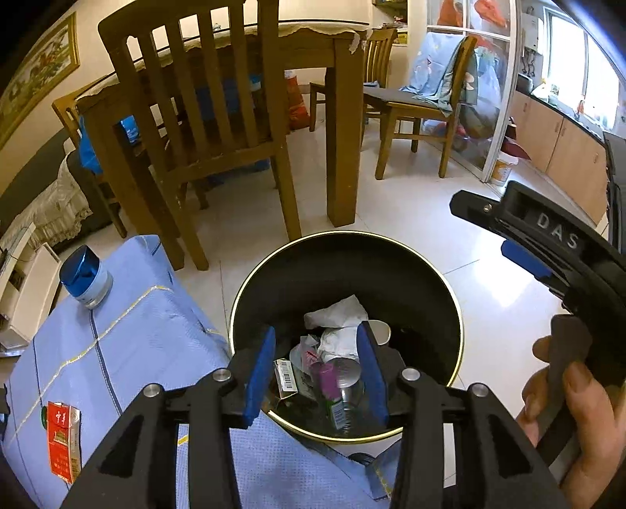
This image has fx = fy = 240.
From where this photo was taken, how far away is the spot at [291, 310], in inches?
14.2 in.
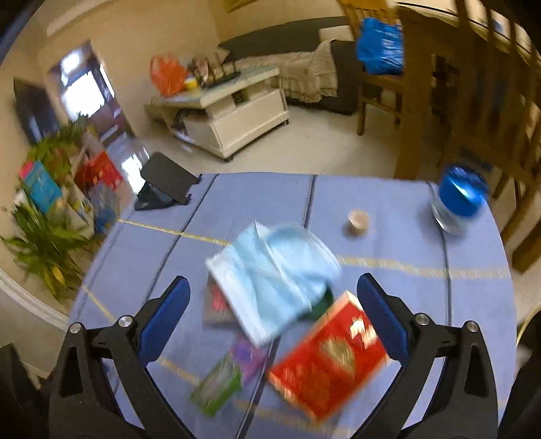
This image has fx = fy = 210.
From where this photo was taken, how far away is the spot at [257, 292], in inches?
5.9 in.
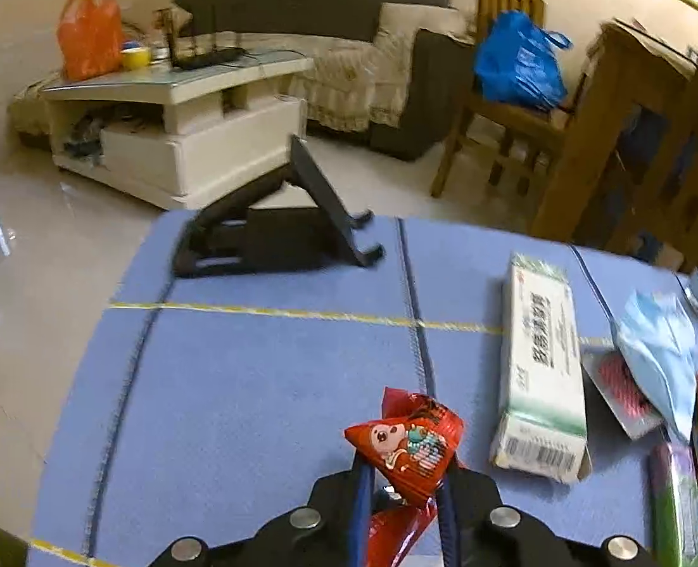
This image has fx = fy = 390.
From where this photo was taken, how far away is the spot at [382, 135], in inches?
60.5 in.
